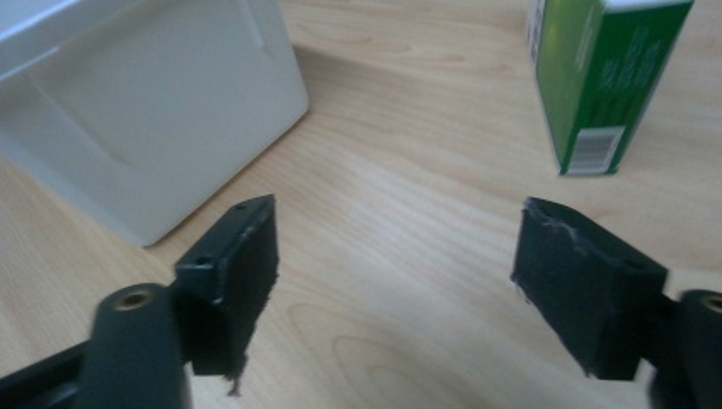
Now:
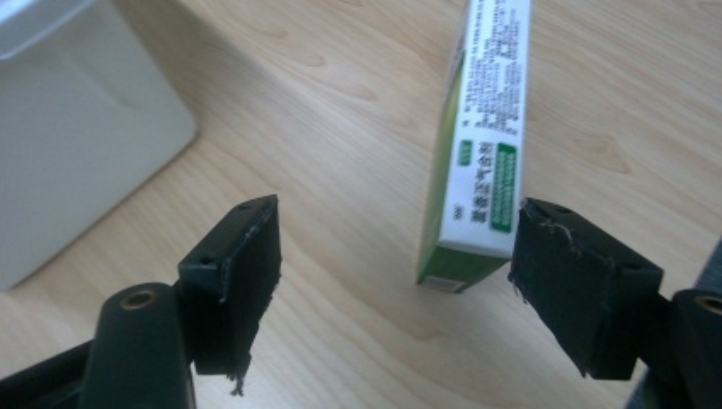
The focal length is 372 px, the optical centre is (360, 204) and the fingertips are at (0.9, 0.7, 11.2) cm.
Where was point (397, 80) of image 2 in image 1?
[480, 45]
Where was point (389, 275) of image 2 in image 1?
[527, 174]
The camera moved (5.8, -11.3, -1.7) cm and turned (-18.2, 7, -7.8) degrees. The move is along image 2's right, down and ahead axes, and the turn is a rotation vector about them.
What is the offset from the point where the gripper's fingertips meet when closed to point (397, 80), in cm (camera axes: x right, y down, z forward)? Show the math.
Match in image 1: (480, 45)
Lens distortion: small
Corrected for the turn = (480, 45) rotated by (18.2, -7, 7.8) degrees = (483, -92)
Shift in y = -92 - 80 = -172 px
Pixels from centre = -92 - 204 = -296 px
Depth = (focal length × move down - pixels from centre × move ahead) / shift = (372 × (-11.3) - (-296) × (-1.7)) / (-172) = (-4203.6 - 503.2) / (-172) = -4706.8 / (-172) = 27.4 cm
Right of the camera = (x - centre x) × depth / focal length = (397 - 360) × 27.4 / 372 = 2.7 cm
Down from the camera = (y - centre y) × depth / focal length = (80 - 204) × 27.4 / 372 = -9.1 cm
Offset = (right, down, depth) - fingertips = (2.7, -9.1, 27.4) - (0.9, 0.7, 11.2) = (1.8, -9.8, 16.2) cm
If I closed now, would that point be between the fingertips? no
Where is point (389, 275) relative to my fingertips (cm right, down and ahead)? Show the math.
Match in image 1: (527, 174)
Lens distortion: small
Corrected for the turn = (527, 174) rotated by (18.2, -7, 7.8) degrees = (495, 74)
Shift in y = 74 - 275 = -201 px
Pixels from centre = 74 - 204 = -130 px
Depth = (focal length × move down - pixels from centre × move ahead) / shift = (372 × (-11.3) - (-130) × (-1.7)) / (-201) = (-4203.6 - 221) / (-201) = -4424.6 / (-201) = 22.0 cm
Right of the camera = (x - centre x) × depth / focal length = (389 - 360) × 22.0 / 372 = 1.7 cm
Down from the camera = (y - centre y) × depth / focal length = (275 - 204) × 22.0 / 372 = 4.2 cm
Offset = (right, down, depth) - fingertips = (1.7, 4.2, 22.0) - (0.9, 0.7, 11.2) = (0.8, 3.5, 10.8) cm
If I closed now, would that point be between the fingertips? no
